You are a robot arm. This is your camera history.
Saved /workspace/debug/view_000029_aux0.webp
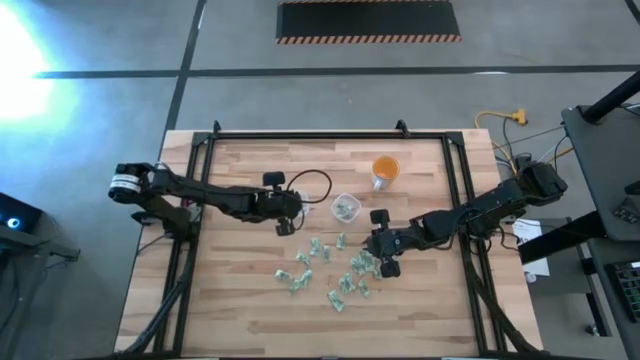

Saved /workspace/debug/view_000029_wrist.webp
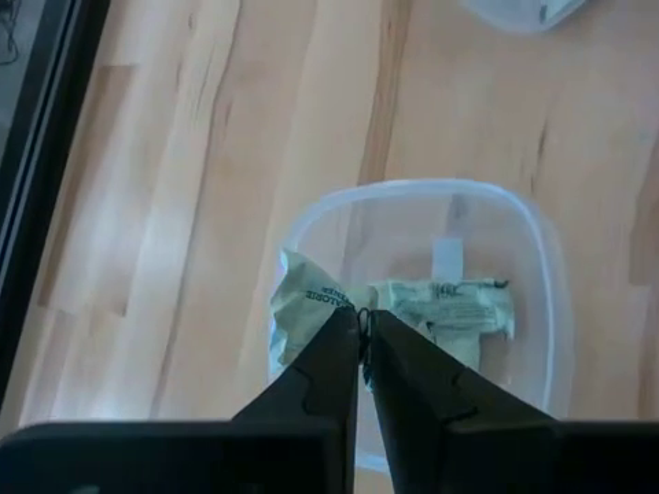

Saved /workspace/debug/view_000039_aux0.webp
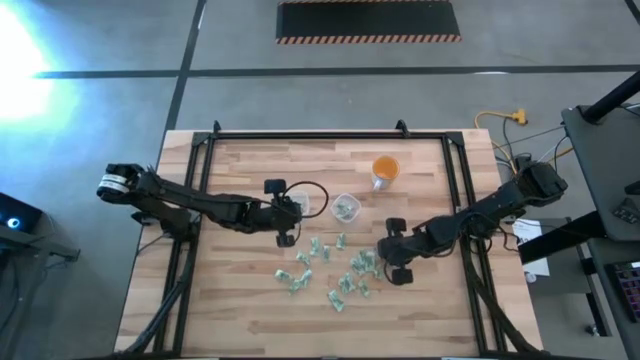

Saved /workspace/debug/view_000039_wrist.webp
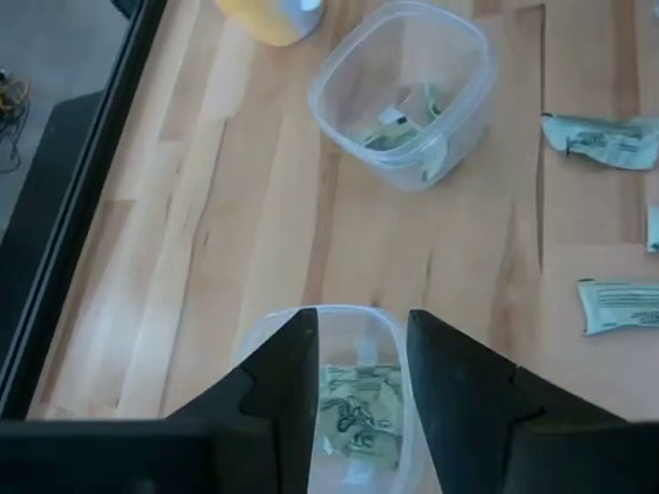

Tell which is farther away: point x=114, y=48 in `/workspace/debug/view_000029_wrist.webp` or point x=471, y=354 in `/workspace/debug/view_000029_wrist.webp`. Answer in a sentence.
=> The farther one is point x=114, y=48 in `/workspace/debug/view_000029_wrist.webp`.
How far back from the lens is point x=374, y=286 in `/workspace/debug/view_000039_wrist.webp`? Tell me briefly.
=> 252 millimeters.
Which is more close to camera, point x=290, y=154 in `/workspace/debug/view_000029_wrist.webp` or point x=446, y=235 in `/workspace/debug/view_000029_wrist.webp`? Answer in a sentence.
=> The closer one is point x=446, y=235 in `/workspace/debug/view_000029_wrist.webp`.
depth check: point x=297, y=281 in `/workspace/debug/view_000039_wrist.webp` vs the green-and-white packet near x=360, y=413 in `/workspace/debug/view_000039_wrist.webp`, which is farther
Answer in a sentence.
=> Point x=297, y=281 in `/workspace/debug/view_000039_wrist.webp` is the more distant one.
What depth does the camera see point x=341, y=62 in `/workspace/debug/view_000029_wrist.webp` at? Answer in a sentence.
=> Its depth is about 223 millimeters.
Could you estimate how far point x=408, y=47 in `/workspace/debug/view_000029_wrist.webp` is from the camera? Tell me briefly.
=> 208 millimeters or so.
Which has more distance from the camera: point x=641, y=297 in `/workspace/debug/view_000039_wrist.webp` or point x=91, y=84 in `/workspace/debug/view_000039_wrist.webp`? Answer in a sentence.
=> Point x=91, y=84 in `/workspace/debug/view_000039_wrist.webp` is deeper.
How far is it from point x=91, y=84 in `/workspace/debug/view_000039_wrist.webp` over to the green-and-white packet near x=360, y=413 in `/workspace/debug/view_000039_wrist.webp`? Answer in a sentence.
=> It's about 2526 millimeters.
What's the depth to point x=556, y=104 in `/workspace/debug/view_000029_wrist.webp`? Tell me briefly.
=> Maybe 174 millimeters.
